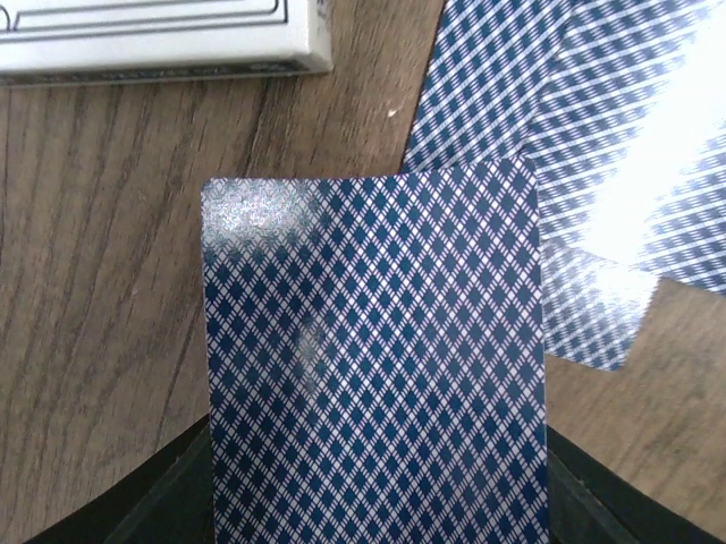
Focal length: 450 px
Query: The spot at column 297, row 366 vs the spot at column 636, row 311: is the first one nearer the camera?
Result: Yes
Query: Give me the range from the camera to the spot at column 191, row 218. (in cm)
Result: ~11 cm
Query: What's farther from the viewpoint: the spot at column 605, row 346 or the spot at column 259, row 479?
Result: The spot at column 605, row 346
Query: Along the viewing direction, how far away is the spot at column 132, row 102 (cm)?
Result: ~11 cm
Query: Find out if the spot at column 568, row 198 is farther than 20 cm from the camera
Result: No
